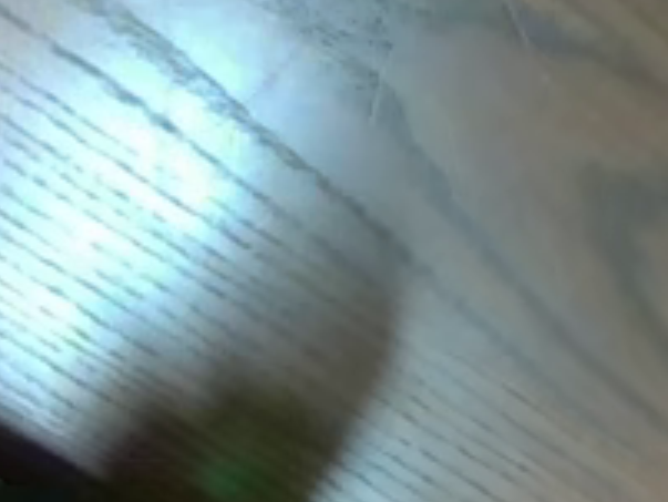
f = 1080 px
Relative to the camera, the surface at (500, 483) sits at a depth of 13.0 inches.
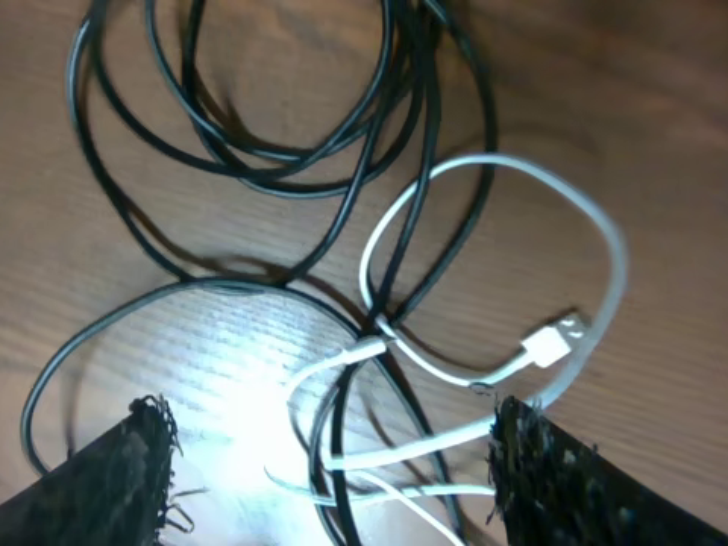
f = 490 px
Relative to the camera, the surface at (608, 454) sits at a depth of 9.1 inches.
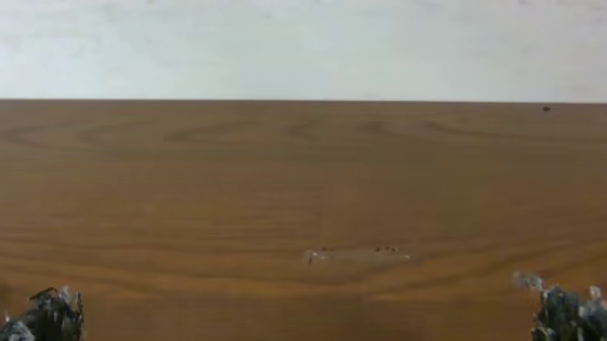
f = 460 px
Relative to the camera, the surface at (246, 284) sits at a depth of 13.1 inches.
